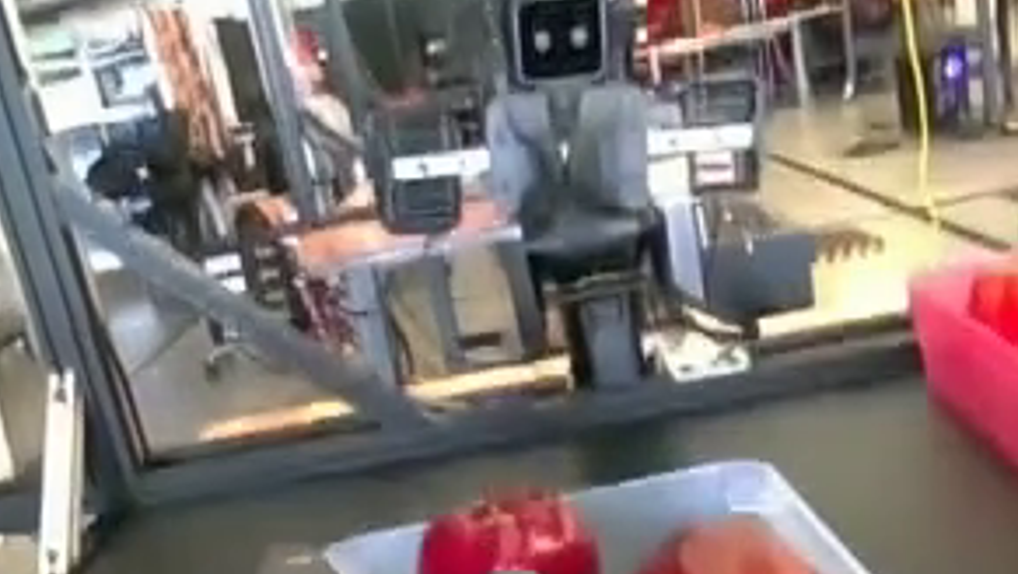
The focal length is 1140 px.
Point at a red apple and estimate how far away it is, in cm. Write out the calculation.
Location: (519, 533)
Opposite edges: (416, 566), (597, 549)
Span in pixels = √((597 - 416)² + (566 - 549)²) = 182 px
Real span ≈ 7.0 cm
Distance from the camera = focal length · real span / span in pixels = 1140 · 7.0 / 182 = 43.8 cm
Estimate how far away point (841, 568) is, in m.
0.397
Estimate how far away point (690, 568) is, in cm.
38.8
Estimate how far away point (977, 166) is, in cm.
360.4
